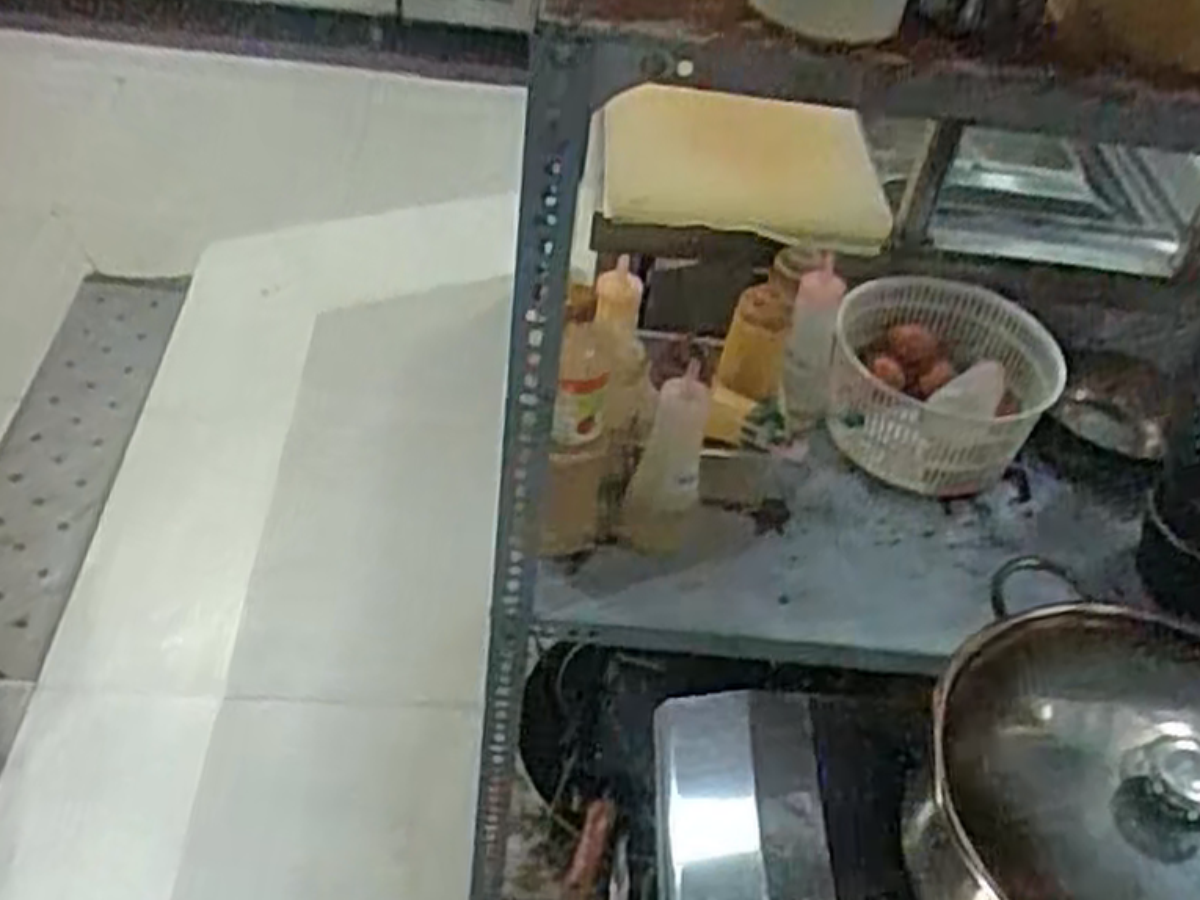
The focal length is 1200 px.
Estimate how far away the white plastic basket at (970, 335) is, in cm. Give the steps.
Opposite edges: (829, 386), (1066, 386)
Actual span ~ 23.5 cm
Apparent span = 1066 - 829 = 237 px
Depth = focal length * actual span / apparent span = 1200 * 23.5 / 237 = 119.0 cm
